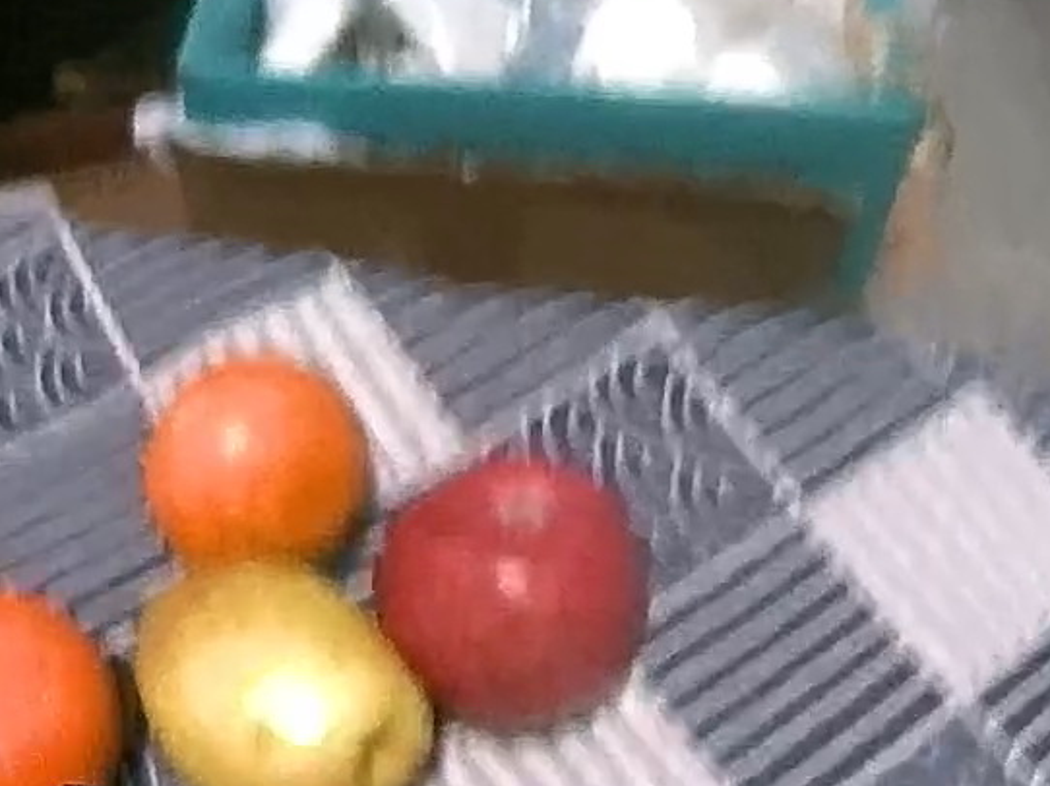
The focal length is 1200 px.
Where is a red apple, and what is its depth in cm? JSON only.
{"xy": [510, 585], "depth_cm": 27.7}
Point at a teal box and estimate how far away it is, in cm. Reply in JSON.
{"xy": [843, 150], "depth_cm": 53.1}
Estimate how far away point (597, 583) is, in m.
0.28
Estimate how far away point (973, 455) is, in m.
0.36
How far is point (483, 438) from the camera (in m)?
0.36
